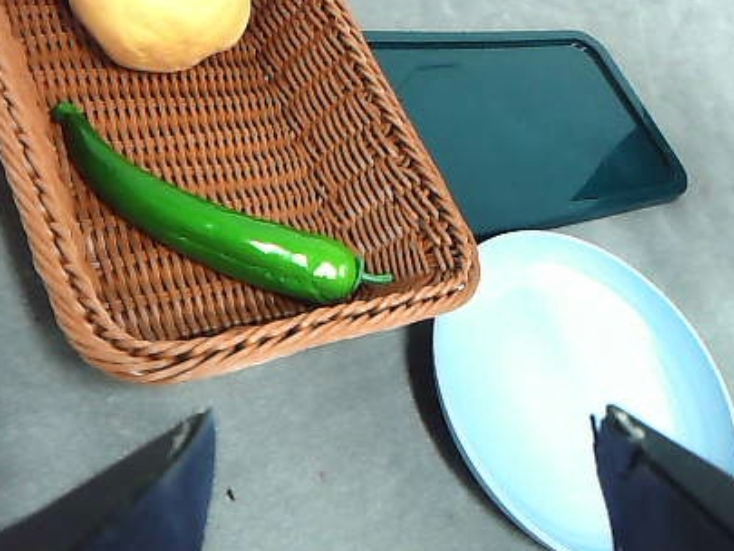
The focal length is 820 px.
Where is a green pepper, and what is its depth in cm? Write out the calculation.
Location: (309, 267)
Opposite edges: (70, 148), (351, 294)
Size in pixels = √((351 − 70)² + (294 − 148)²) = 317 px
Real size ≈ 14.5 cm
Depth = focal length × real size / size in pixels = 820 × 14.5 / 317 = 37.5 cm
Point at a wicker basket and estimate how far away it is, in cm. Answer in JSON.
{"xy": [289, 127], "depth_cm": 45.9}
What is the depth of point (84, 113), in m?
0.406
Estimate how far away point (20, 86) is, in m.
0.351
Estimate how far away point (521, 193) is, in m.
0.530
